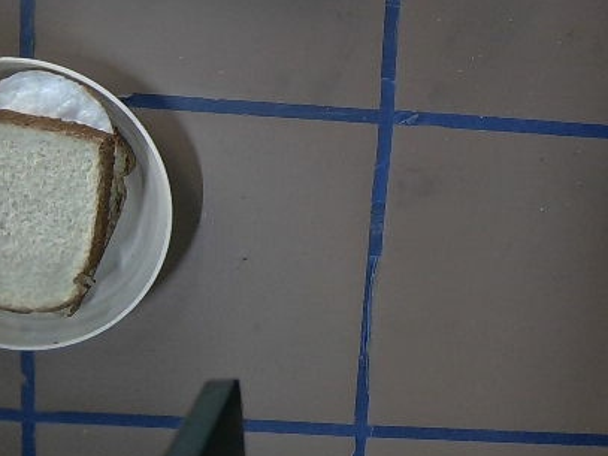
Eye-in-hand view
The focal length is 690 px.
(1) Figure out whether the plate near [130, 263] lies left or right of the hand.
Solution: Left.
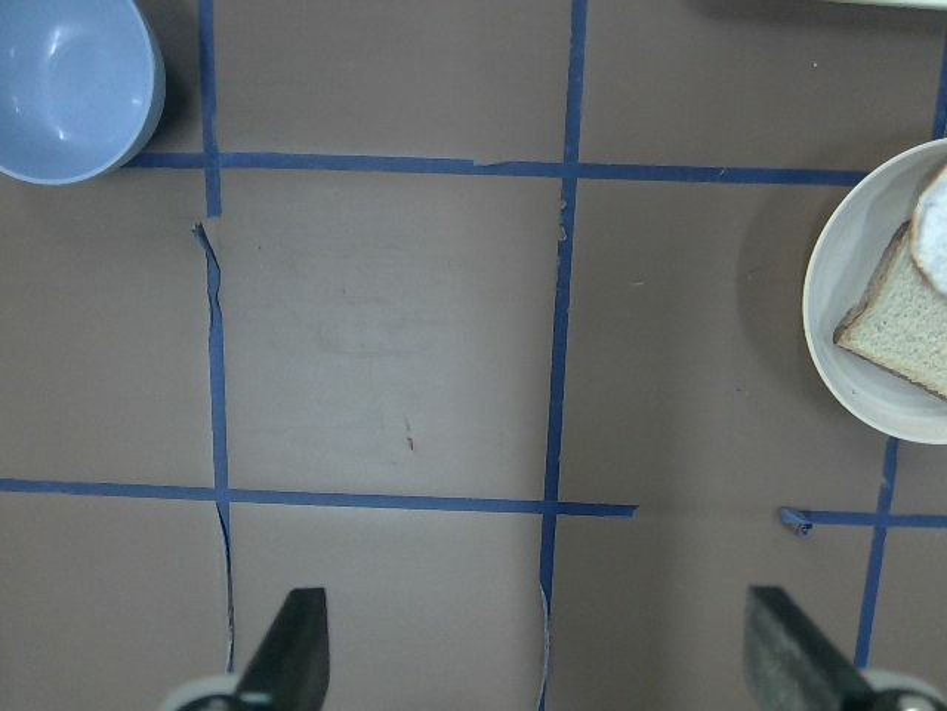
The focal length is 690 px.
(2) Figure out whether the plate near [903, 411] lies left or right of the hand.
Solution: Right.
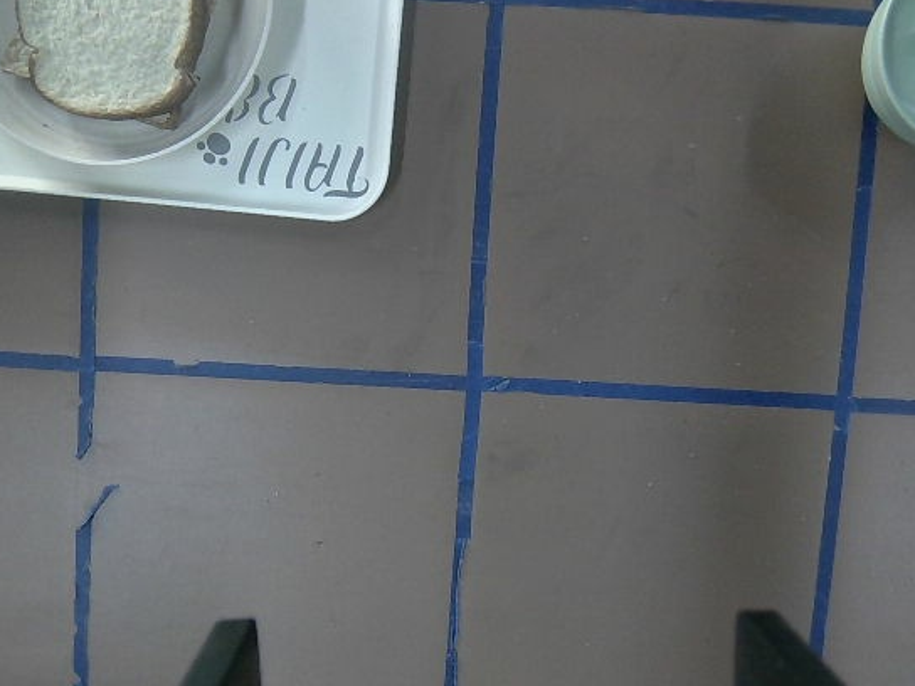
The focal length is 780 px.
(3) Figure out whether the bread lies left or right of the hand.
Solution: Left.
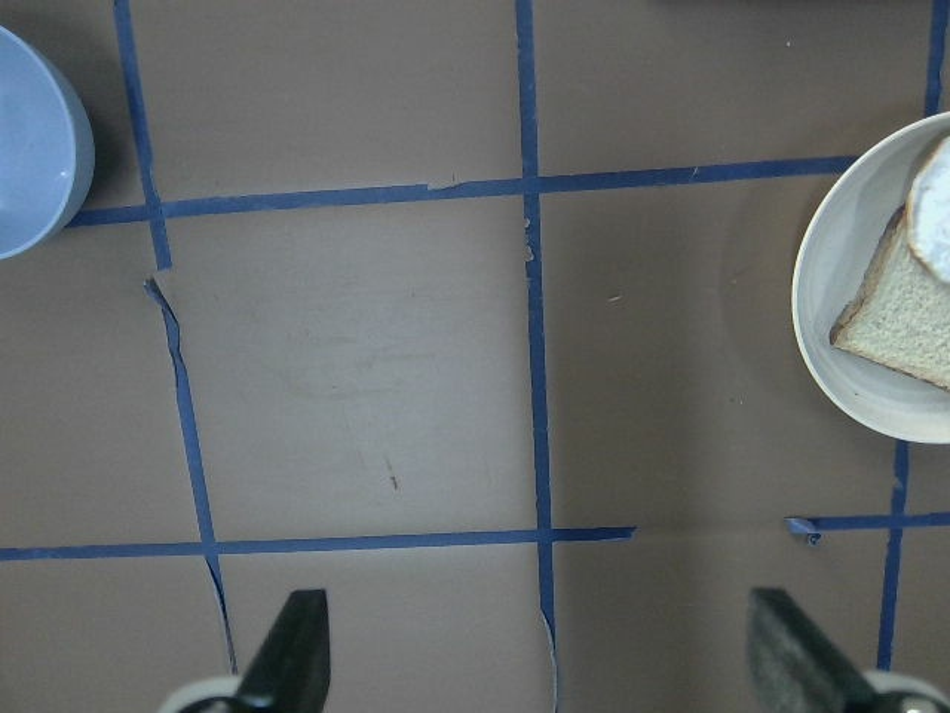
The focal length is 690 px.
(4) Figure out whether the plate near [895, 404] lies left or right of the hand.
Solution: Right.
